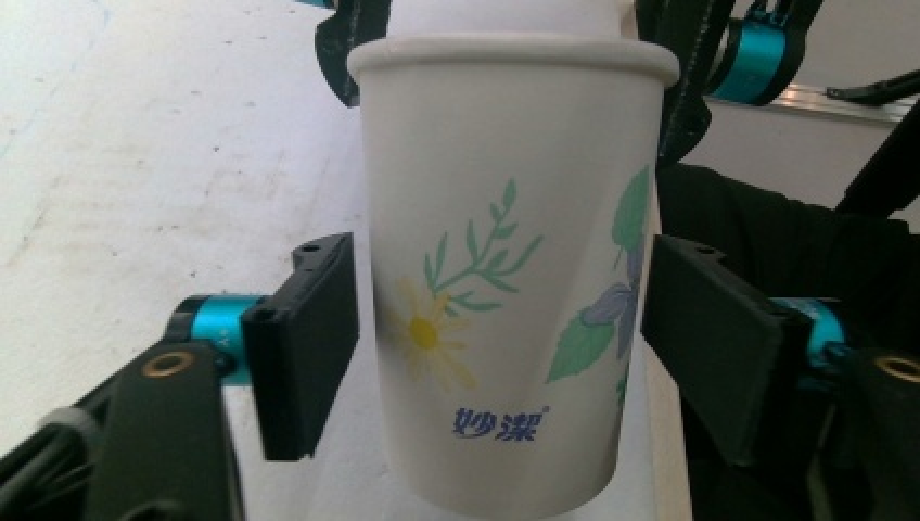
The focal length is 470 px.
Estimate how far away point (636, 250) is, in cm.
7.9
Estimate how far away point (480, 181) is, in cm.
6.9
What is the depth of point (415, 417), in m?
0.086
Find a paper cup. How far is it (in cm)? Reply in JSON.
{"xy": [508, 118], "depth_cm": 6.6}
